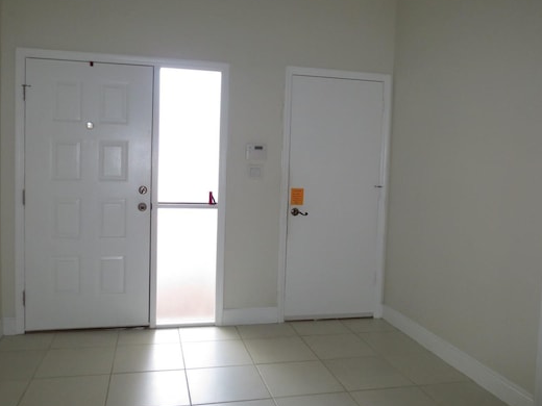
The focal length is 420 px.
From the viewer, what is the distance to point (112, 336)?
3251 millimetres

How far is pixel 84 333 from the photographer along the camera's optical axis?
10.8 ft

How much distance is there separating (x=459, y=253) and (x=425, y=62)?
1.48 meters

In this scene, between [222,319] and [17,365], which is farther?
[222,319]

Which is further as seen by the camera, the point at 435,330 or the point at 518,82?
the point at 435,330

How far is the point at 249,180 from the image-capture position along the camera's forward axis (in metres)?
3.49

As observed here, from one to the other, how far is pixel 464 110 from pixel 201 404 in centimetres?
249

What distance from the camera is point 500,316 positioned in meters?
2.62

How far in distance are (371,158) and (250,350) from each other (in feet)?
6.20

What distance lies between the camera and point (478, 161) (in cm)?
276

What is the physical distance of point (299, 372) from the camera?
9.23ft

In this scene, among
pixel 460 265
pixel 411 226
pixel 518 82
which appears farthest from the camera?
pixel 411 226

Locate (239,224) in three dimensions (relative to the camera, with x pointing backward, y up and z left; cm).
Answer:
(-350, -18, 27)

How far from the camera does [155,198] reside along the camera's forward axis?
11.0ft

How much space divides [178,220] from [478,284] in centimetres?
245

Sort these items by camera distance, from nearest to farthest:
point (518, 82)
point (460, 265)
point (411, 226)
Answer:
point (518, 82), point (460, 265), point (411, 226)

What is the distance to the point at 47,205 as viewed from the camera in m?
3.18

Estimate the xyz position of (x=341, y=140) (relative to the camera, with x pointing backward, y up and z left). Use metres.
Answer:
(-3.64, 0.55, -0.61)

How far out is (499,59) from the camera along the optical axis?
102 inches

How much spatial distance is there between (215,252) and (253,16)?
199 centimetres

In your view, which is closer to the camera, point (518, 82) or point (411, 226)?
point (518, 82)

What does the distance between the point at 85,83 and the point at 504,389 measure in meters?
3.49

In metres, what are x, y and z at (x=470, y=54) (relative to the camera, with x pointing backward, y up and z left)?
(-2.81, 0.99, -1.33)
